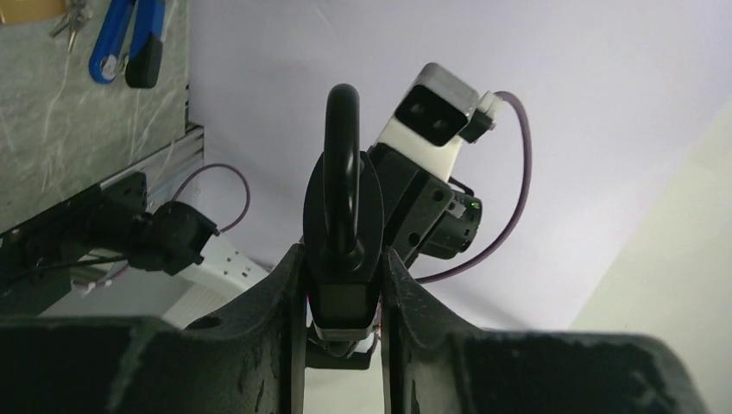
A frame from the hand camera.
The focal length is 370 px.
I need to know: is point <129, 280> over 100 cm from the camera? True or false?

false

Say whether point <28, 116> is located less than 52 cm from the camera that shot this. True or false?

true

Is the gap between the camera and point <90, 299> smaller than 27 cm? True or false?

false

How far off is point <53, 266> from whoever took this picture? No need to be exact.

approx. 43 cm

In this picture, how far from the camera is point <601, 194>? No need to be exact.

approx. 69 cm

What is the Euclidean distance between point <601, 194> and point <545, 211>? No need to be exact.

approx. 10 cm

